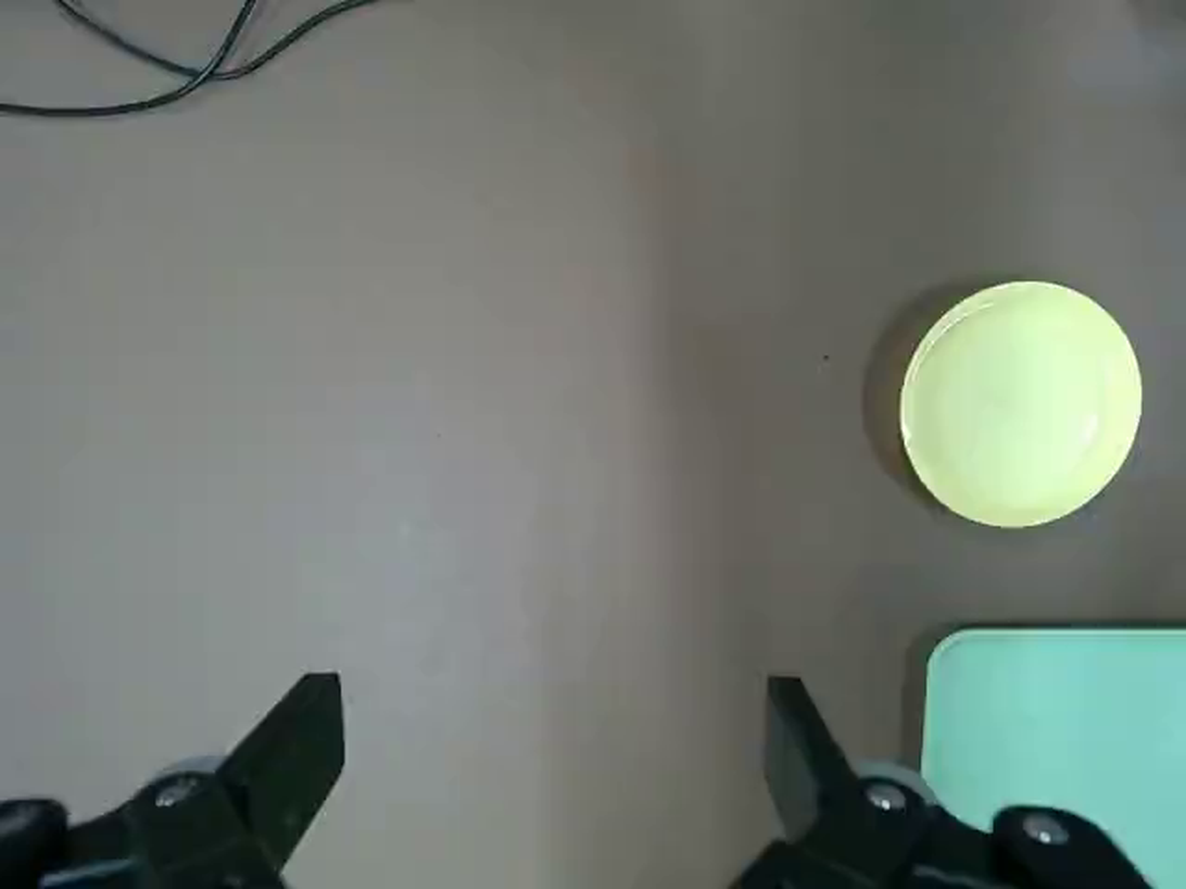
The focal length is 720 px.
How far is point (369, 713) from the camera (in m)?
0.572
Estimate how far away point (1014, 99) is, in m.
0.534
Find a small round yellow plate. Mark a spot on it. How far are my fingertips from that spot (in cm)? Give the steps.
Where the fingertips would meet: at (558, 688), depth ≈ 15.6 cm
Small round yellow plate: at (1023, 380), depth ≈ 55.3 cm
Forward = object depth − fingertip depth = 55.3 − 15.6 = 39.7 cm
Right of the fingertips ≈ 33.9 cm
Down from the fingertips ≈ -10.8 cm
Total distance = √(forward² + right² + down²) = √(39.7² + 33.9² + (-10.8)²) = 53.3 cm
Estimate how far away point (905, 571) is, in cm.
57.0
